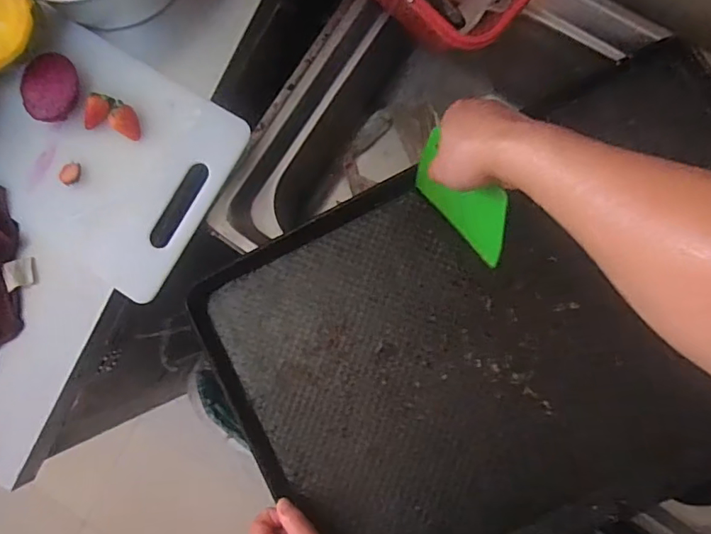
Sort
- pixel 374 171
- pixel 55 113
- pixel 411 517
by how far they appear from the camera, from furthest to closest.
pixel 374 171
pixel 411 517
pixel 55 113

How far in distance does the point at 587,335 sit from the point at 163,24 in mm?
566

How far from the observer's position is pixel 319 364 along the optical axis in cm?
56.8

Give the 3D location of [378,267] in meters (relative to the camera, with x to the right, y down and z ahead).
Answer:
(0.023, 0.001, 0.589)

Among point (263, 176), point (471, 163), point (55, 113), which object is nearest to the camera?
point (471, 163)

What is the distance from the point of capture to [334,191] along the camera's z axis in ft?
2.531

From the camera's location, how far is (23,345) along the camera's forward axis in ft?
1.693

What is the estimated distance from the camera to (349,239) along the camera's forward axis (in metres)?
0.587

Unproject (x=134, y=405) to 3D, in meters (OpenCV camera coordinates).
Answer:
(-0.325, 0.204, 0.729)

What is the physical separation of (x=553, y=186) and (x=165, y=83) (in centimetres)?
36.9

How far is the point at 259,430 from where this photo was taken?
1.816ft

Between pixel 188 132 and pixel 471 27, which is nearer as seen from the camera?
pixel 188 132

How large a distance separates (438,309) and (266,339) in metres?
0.191

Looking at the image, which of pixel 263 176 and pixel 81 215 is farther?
pixel 263 176

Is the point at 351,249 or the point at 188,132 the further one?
the point at 351,249

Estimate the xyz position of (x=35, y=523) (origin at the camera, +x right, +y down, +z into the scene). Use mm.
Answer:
(-920, 738, 1378)

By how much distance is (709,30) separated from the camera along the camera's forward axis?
2.120 feet

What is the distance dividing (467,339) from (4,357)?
496 mm

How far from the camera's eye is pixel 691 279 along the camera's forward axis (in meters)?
0.302

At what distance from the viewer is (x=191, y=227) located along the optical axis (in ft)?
1.696

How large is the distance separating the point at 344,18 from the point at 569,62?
272mm

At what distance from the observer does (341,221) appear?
587 mm

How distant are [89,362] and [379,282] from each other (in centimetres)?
32.8
